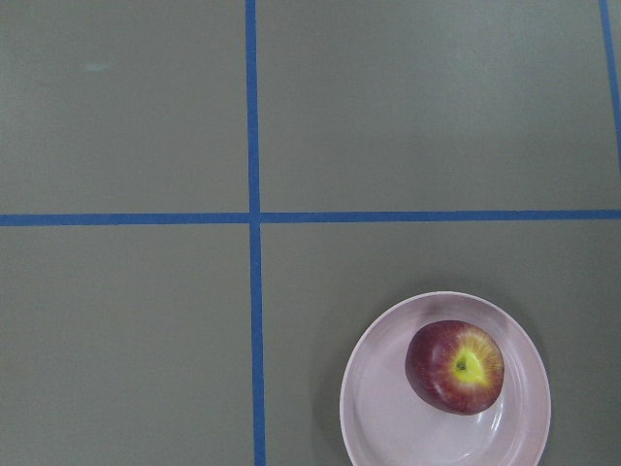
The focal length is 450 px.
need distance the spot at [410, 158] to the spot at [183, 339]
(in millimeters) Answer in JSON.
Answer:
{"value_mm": 277}
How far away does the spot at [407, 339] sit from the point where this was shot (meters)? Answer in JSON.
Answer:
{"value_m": 0.424}
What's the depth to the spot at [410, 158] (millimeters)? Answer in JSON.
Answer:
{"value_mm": 452}
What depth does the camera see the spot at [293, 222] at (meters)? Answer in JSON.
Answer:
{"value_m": 0.427}
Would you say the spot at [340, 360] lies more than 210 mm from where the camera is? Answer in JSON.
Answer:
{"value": true}
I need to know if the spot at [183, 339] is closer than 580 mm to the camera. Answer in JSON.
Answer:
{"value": true}
